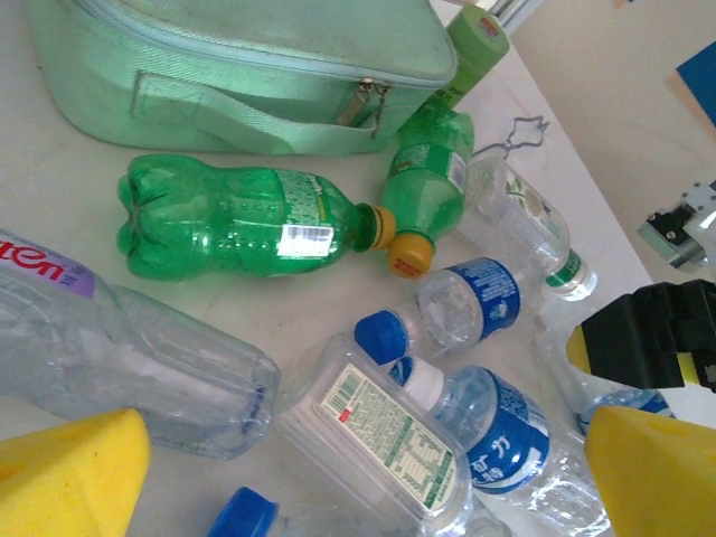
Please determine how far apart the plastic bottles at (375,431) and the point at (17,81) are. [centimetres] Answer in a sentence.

A string stretched from the plastic bottles at (375,431) to the point at (17,81) would measure 26.6 centimetres.

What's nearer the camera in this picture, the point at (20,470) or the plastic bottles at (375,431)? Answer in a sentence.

Of the two, the point at (20,470) and the plastic bottles at (375,431), the one nearest the camera is the point at (20,470).

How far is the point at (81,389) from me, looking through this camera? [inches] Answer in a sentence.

The camera is separated from the point at (81,389) by 6.3 inches.

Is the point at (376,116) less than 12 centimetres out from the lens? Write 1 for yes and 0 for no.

0

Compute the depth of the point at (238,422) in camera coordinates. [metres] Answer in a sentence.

The point at (238,422) sits 0.182 metres from the camera.

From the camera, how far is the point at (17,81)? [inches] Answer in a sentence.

Relative to the camera, the point at (17,81) sits at a depth of 9.4 inches.

